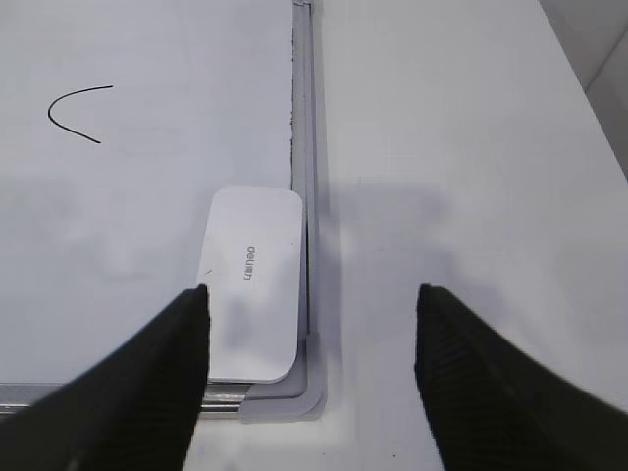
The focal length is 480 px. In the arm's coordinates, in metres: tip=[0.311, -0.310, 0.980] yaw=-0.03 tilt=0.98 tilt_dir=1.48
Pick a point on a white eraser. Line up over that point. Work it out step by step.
White eraser: pixel (253, 285)
Going straight down, the gripper lands at: (278, 432)
Offset right in the image ~ -0.018 m
Offset up in the image ~ 0.075 m
Image right, in the arm's axes = (cos(yaw), sin(yaw)) = (cos(-0.03), sin(-0.03)) = (1.000, -0.030)
Image up, in the arm's axes = (-sin(yaw), cos(yaw)) = (0.030, 1.000)
Move = offset right * image right + offset up * image up = -0.018 * (1.000, -0.030) + 0.075 * (0.030, 1.000) = (-0.016, 0.076) m
Goal = tip + move = (0.311, -0.310) + (-0.016, 0.076) = (0.295, -0.234) m
Length of the move = sqrt((-0.016)**2 + 0.076**2) = 0.078 m
Lined up before the move (within 0.02 m)? 0.078 >= 0.02, so no
